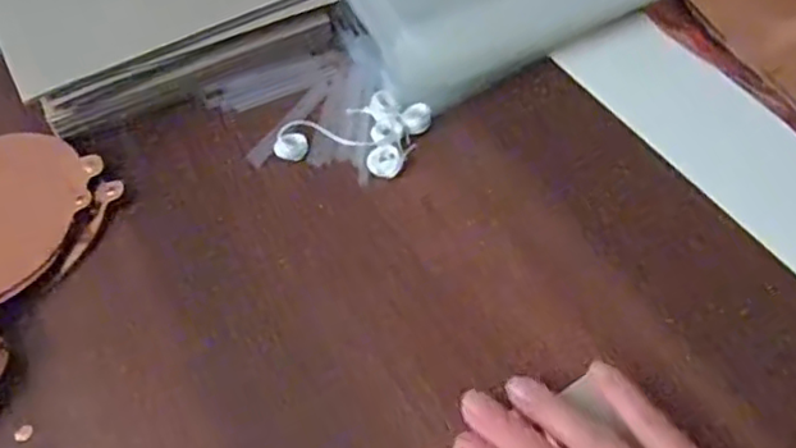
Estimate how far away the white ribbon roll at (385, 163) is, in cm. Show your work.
Opposite edges: (365, 161), (404, 161)
Actual size ≈ 2.3 cm
Apparent size = 404 − 365 = 39 px
Focal length ≈ 750 px
Depth = focal length × actual size ÷ apparent size = 750 × 2.3 ÷ 39 = 44.2 cm
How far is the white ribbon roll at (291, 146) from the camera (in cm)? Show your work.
Opposite edges: (273, 146), (309, 146)
Actual size ≈ 2.2 cm
Apparent size = 309 − 273 = 36 px
Depth = focal length × actual size ÷ apparent size = 750 × 2.2 ÷ 36 = 45.8 cm
